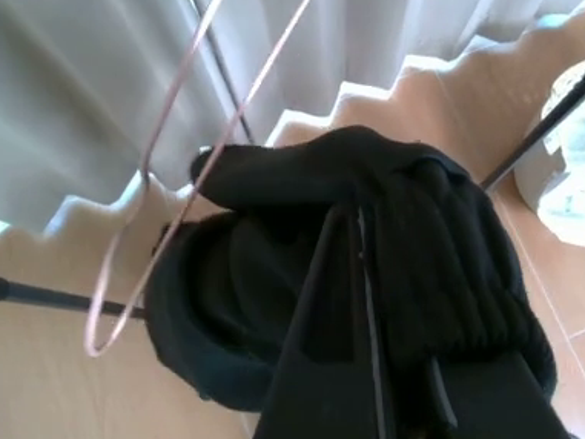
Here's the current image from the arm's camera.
What distance is the spot at (99, 172) from the camera at, in meters? -> Close to 1.27 meters.
Which one's further back, the spot at (214, 429) or the spot at (462, 59)? -> The spot at (462, 59) lies farther out.
Need depth of the spot at (487, 33) from the camera. (in meters) -> The depth is 1.37 meters.
Estimate how far the spot at (99, 172) lies from the spot at (584, 43) in the physical scene. (in meters) -> About 1.40 meters, straight-line.
Using depth, how far is the spot at (487, 33) from the spot at (115, 430), in meters? -> Around 1.42 meters, point to point.
Please determine how far apart the spot at (462, 59) and the spot at (214, 429) are. (in meters) -> The distance is about 1.21 meters.
What is the distance between the camera and the spot at (581, 298), in meters? -> 1.25 meters or so.
